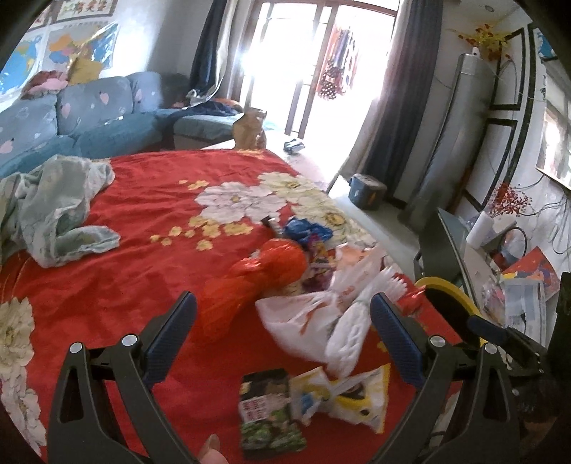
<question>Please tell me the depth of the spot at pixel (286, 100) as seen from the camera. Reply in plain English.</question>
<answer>Around 2270 millimeters.</answer>
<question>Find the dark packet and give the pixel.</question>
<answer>(268, 414)</answer>
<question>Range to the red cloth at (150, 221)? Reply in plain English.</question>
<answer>The camera is 299 millimeters from the red cloth at (150, 221).</answer>
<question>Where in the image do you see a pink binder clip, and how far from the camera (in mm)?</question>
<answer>I can't tell, because I don't see any pink binder clip.</answer>
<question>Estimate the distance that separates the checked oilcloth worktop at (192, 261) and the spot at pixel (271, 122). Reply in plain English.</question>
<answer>The camera can't see the checked oilcloth worktop from here.</answer>
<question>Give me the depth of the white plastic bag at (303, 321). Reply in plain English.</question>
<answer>The depth is 185 millimeters.</answer>
